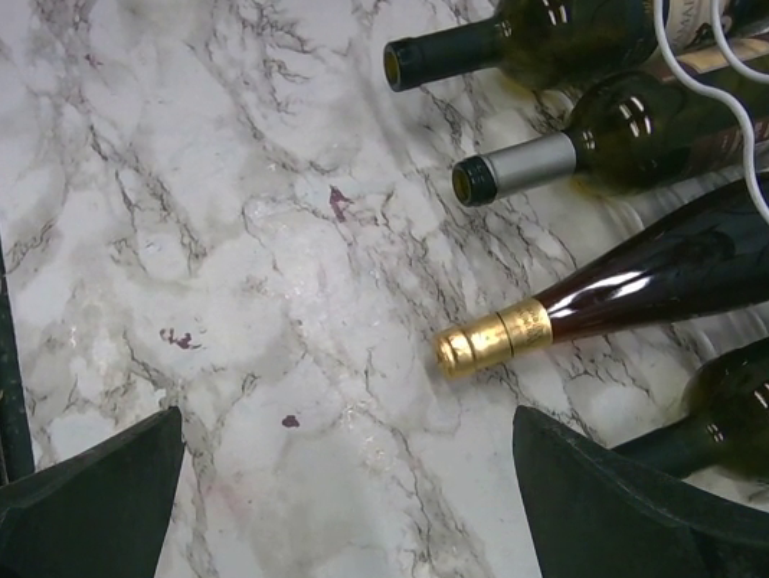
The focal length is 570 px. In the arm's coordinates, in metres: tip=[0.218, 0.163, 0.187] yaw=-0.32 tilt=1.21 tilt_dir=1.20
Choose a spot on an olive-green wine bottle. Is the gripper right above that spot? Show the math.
Olive-green wine bottle: pixel (546, 43)
Going straight down, the gripper lands at: (326, 491)
Gap right in the image: about 0.134 m
Gap up in the image: about 0.264 m
Image right, in the arm's axes = (cos(yaw), sin(yaw)) = (cos(-0.32), sin(-0.32)) = (0.949, -0.315)
Image up, in the arm's axes = (-sin(yaw), cos(yaw)) = (0.315, 0.949)
Move = gap right * image right + gap up * image up = 0.134 * (0.949, -0.315) + 0.264 * (0.315, 0.949) = (0.210, 0.208) m
Target = tip + move = (0.218, 0.163) + (0.210, 0.208) = (0.428, 0.371) m
Distance to move = sqrt(0.210^2 + 0.208^2) = 0.296 m
Lined up (within 0.02 m)? 0.296 >= 0.02, so no
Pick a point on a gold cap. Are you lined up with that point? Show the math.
Gold cap: pixel (517, 330)
Going straight down, the gripper lands at: (326, 491)
Gap right in the image: about 0.104 m
Gap up in the image: about 0.081 m
Image right, in the arm's axes = (cos(yaw), sin(yaw)) = (cos(-0.32), sin(-0.32)) = (0.949, -0.315)
Image up, in the arm's axes = (-sin(yaw), cos(yaw)) = (0.315, 0.949)
Move = gap right * image right + gap up * image up = 0.104 * (0.949, -0.315) + 0.081 * (0.315, 0.949) = (0.124, 0.044) m
Target = tip + move = (0.218, 0.163) + (0.124, 0.044) = (0.342, 0.207) m
Distance to move = sqrt(0.124^2 + 0.044^2) = 0.132 m
Lined up (within 0.02 m)? 0.132 >= 0.02, so no
